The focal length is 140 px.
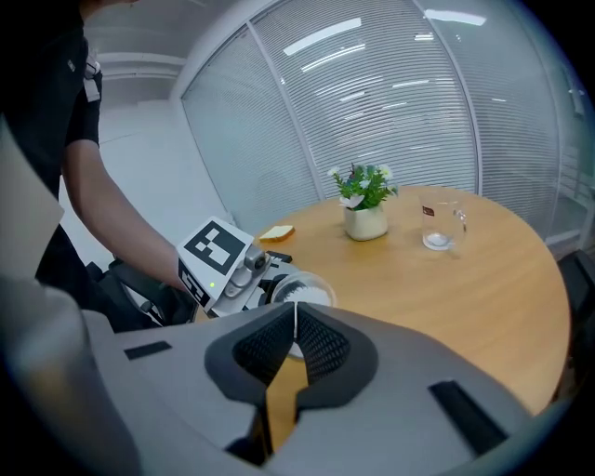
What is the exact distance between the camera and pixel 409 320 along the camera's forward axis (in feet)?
0.451

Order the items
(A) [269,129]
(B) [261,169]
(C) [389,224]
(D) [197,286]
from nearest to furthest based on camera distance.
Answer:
(D) [197,286] → (C) [389,224] → (A) [269,129] → (B) [261,169]

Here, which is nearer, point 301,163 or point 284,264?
point 284,264

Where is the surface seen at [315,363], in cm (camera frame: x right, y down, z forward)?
(1.1, 8.2, 7.1)

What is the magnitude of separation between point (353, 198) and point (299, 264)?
20.9 centimetres

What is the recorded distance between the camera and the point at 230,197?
4.420 ft

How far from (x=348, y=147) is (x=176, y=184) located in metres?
1.514

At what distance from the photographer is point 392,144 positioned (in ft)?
2.079

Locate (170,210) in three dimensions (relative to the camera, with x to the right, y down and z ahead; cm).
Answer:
(-118.5, -23.9, 102.9)

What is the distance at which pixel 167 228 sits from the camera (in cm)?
100.7

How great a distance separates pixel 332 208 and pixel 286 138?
0.644 m

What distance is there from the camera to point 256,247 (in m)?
0.173

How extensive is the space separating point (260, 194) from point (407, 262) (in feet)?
3.864

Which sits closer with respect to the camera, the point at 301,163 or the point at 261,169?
the point at 301,163

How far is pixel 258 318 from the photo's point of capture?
7.3 cm

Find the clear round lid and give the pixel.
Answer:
(304, 290)

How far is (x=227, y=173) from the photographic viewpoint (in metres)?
1.210

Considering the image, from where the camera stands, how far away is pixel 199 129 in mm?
1065
